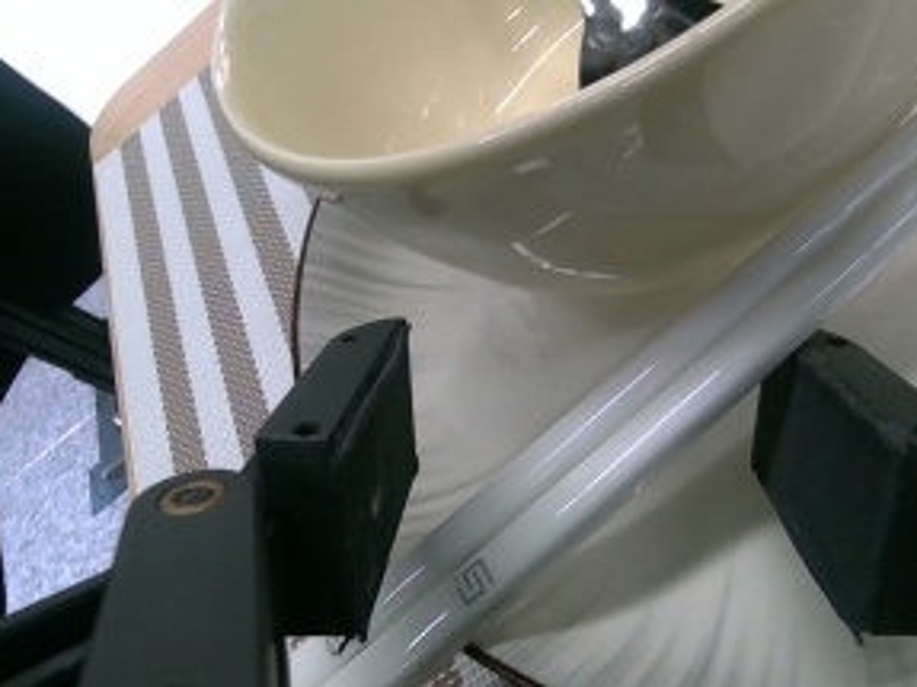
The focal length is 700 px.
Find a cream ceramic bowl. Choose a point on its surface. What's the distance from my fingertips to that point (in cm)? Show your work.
Where the fingertips would meet: at (604, 395), depth ≈ 11.2 cm
Cream ceramic bowl: at (615, 183), depth ≈ 7.5 cm
Forward = object depth - fingertip depth = 7.5 - 11.2 = -3.7 cm
Right of the fingertips ≈ -0.2 cm
Down from the fingertips ≈ -2.4 cm
Distance = sqrt(forward^2 + right^2 + down^2) = sqrt((-3.7)^2 + (-0.2)^2 + (-2.4)^2) = 4.4 cm
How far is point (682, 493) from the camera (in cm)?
11.6
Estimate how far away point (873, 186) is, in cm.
7.9
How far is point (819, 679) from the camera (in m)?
0.084
